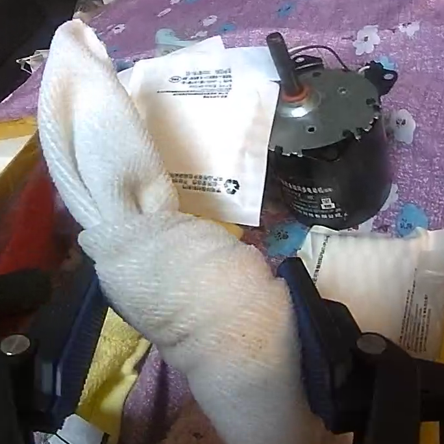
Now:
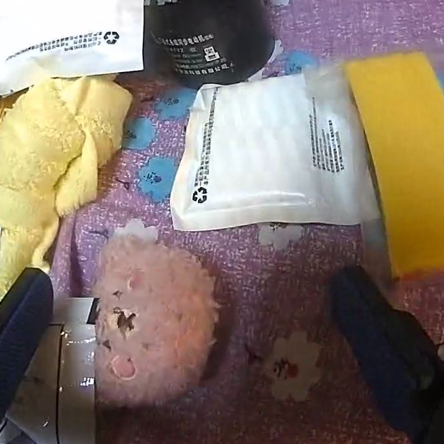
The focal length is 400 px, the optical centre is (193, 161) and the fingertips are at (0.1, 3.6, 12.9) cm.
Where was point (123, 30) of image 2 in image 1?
[244, 179]
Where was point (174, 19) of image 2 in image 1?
[297, 168]
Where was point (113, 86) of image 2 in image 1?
[225, 241]
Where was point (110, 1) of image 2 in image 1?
[234, 142]
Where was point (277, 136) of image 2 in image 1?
[374, 306]
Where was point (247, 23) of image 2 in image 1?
[367, 168]
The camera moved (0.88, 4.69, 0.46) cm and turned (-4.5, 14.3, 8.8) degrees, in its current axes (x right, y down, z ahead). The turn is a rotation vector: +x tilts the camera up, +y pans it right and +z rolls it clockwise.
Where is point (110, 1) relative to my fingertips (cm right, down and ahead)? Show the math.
In image 1: (234, 142)
Lens distortion: too large to triangulate
Depth ≈ 15.5 cm
Right of the camera ≈ -3.5 cm
Down from the camera ≈ -6.7 cm
From the fingertips = (right, down, depth) - fingertips = (-3.5, -6.7, 15.5) - (0.1, 3.6, 12.9) = (-3.6, -10.3, 2.6) cm
Between the fingers? no
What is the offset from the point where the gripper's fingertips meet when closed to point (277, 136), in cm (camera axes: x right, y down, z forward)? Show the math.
In image 1: (374, 306)
Lens distortion: too large to triangulate
Depth ≈ 15.3 cm
Right of the camera = (x - centre x) * depth / focal length = (277 - 193) * 15.3 / 400 = 3.2 cm
Down from the camera = (y - centre y) * depth / focal length = (136 - 161) * 15.3 / 400 = -1.0 cm
From the fingertips = (right, down, depth) - fingertips = (3.2, -1.0, 15.3) - (0.1, 3.6, 12.9) = (3.1, -4.6, 2.4) cm
Between the fingers? no
